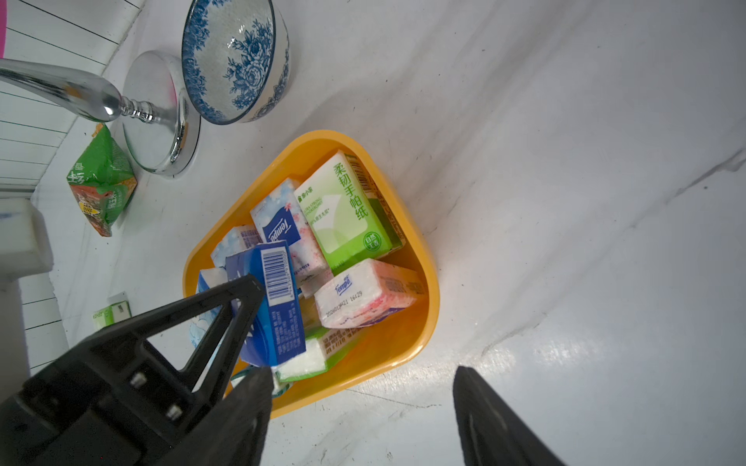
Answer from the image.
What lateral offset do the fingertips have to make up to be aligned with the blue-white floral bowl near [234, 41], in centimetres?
Left by 13.3cm.

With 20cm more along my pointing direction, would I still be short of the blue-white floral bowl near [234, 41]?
Yes.

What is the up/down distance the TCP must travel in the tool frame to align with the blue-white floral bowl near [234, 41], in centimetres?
Up by 13.2cm.

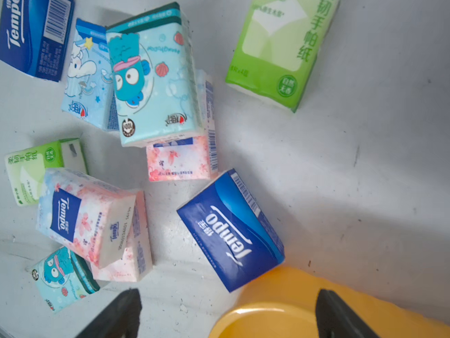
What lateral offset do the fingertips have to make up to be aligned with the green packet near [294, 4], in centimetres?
Right by 3.9cm.

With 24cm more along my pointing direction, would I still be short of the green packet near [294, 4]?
No.

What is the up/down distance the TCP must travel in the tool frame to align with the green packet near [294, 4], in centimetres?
Up by 11.0cm.

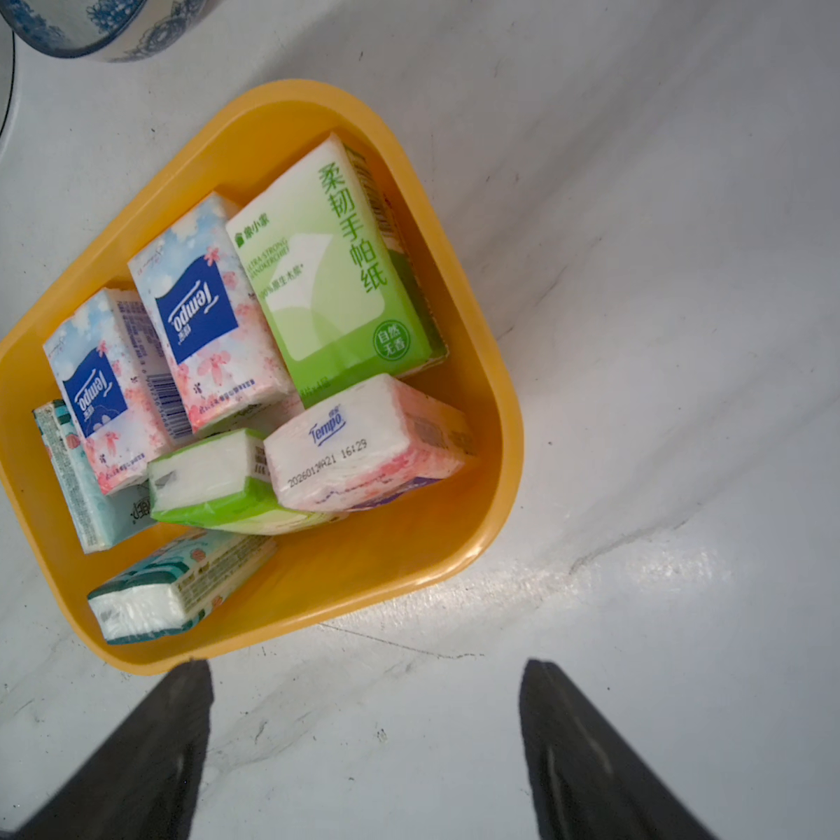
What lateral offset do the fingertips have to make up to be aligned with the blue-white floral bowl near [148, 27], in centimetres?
Left by 8.7cm.

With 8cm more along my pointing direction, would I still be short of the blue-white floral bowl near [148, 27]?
Yes.

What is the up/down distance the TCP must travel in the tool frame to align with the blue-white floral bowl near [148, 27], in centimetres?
Up by 13.4cm.

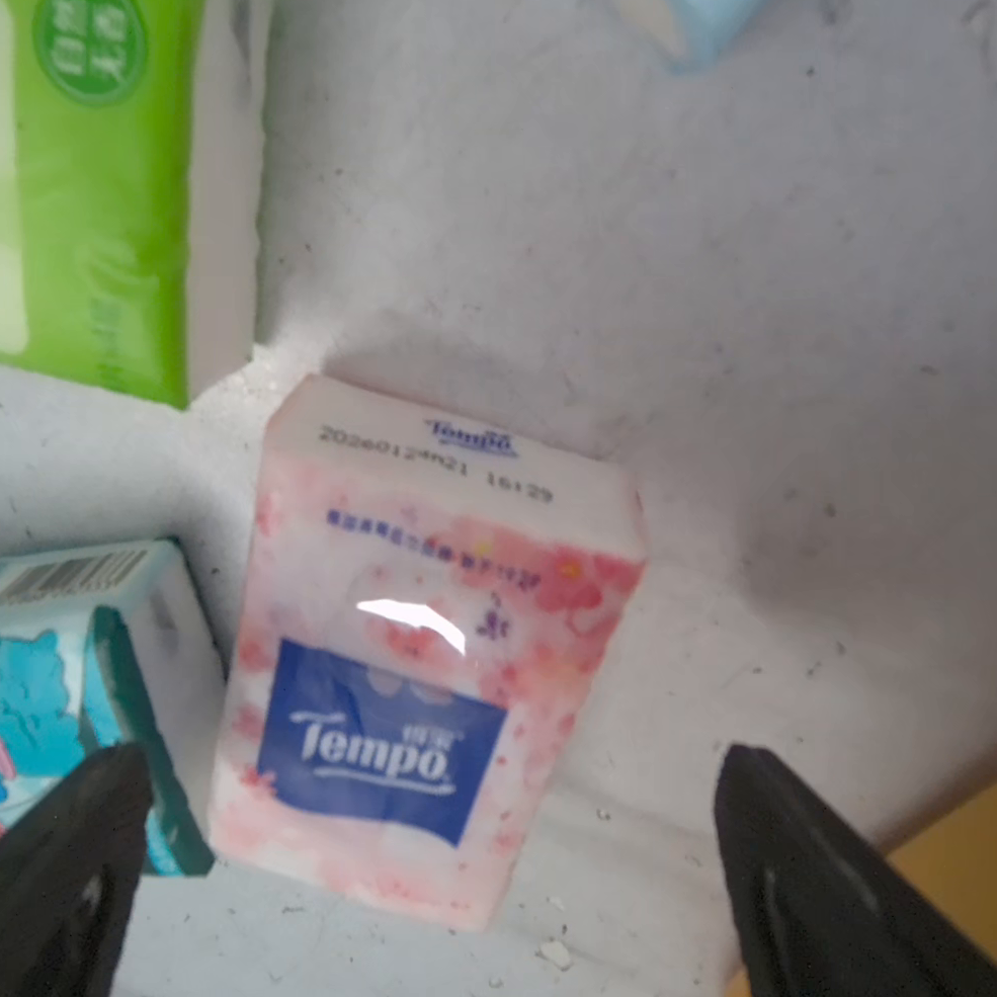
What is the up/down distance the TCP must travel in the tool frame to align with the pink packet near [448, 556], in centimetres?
Up by 3.1cm.

